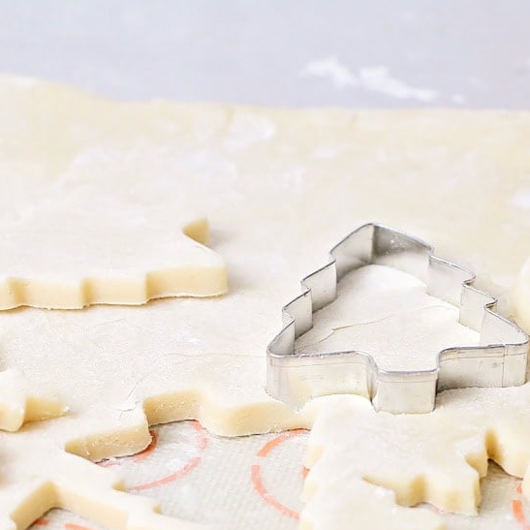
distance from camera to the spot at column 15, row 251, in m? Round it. about 0.59 m
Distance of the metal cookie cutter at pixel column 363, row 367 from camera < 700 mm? yes
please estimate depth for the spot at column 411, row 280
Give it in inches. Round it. about 24 in
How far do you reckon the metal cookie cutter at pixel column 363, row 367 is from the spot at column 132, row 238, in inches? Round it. about 4 in
